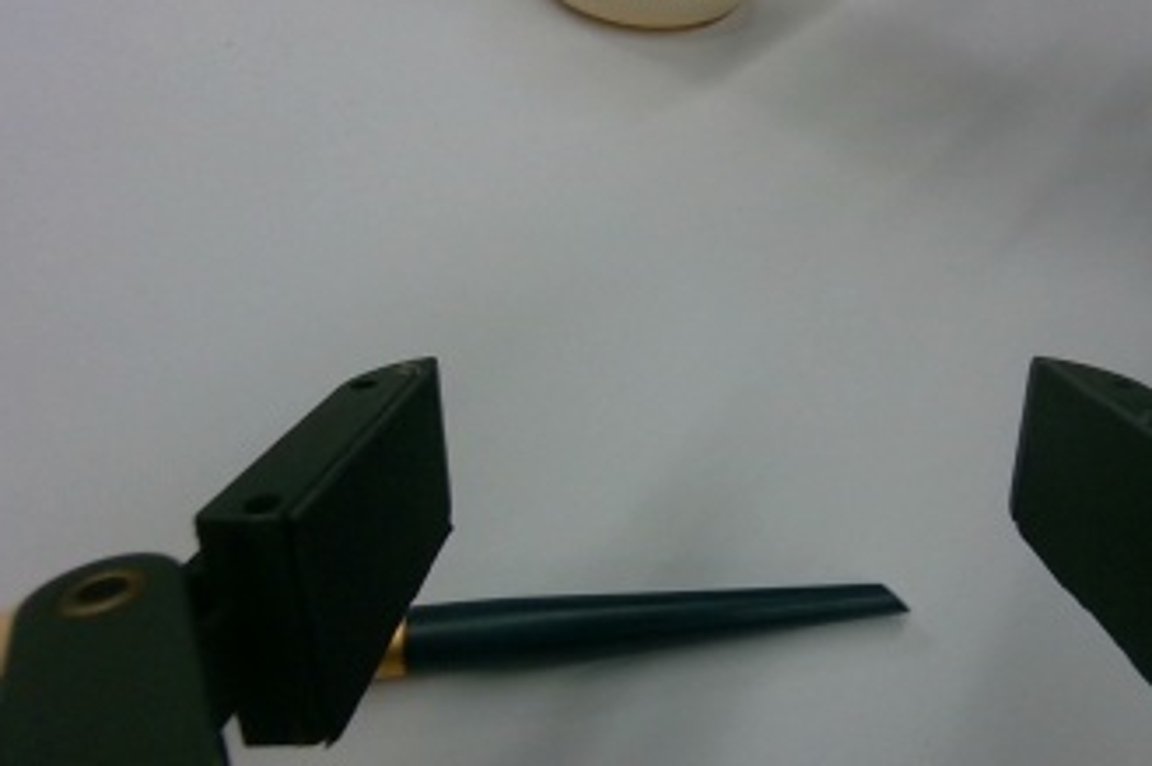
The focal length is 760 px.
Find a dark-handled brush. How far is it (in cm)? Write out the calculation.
Pixel: (649, 617)
Endpoints: (648, 593), (652, 649)
Apparent size = sqrt((652 - 648)^2 + (649 - 593)^2) = 56 px
True size ≈ 1.2 cm
Distance = focal length * true size / apparent size = 760 * 1.2 / 56 = 16.3 cm
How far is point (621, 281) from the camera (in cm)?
22.2
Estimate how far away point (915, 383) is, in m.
0.211
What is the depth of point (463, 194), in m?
0.237
